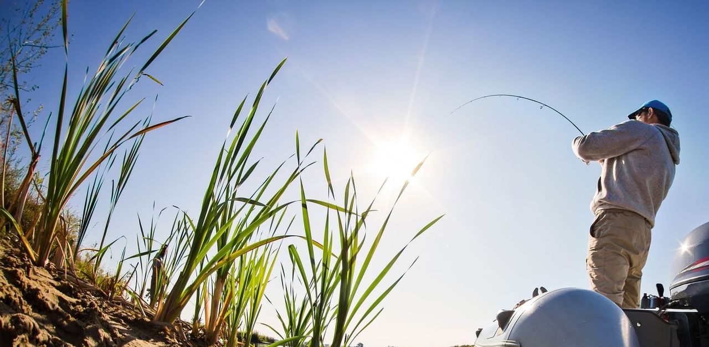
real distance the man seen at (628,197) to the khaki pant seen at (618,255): 0.39 meters
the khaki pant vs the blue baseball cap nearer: The khaki pant
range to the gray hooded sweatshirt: 3.47 meters
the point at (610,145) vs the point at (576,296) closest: The point at (576,296)
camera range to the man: 3.35 meters
